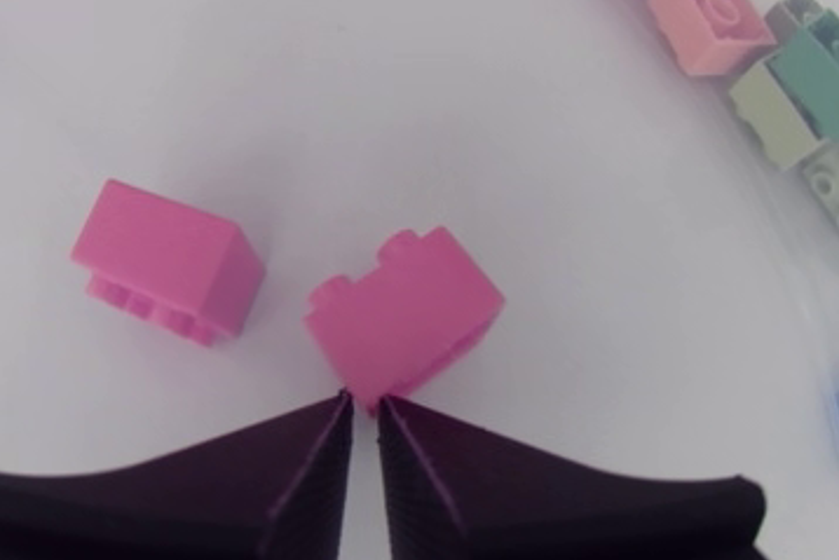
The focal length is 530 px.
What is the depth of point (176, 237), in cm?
9.6
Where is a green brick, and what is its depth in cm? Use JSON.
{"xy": [807, 69], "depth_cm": 10.5}
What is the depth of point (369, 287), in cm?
10.0
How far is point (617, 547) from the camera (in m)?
0.037
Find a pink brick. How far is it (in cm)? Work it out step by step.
Location: (397, 319)
Opposite edges: (331, 361), (475, 264)
Apparent span = sqrt((475 - 331)**2 + (361 - 264)**2) = 174 px
Physical span ~ 3.3 cm
Depth = focal length * physical span / apparent span = 530 * 3.3 / 174 = 10.1 cm
